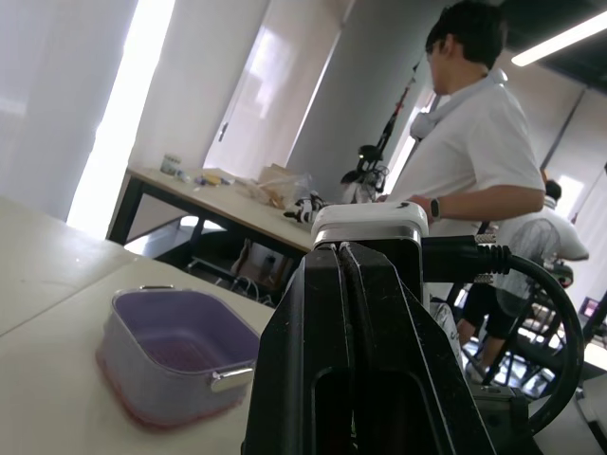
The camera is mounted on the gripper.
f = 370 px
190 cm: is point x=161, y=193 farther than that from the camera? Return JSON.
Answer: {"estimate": false}
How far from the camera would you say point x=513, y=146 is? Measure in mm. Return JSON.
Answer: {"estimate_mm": 887}
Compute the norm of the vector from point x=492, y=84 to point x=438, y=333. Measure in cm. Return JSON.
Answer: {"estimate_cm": 106.7}
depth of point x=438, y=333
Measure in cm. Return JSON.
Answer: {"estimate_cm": 6.4}
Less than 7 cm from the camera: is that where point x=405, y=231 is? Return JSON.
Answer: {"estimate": false}
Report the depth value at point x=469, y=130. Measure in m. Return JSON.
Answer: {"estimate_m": 0.926}
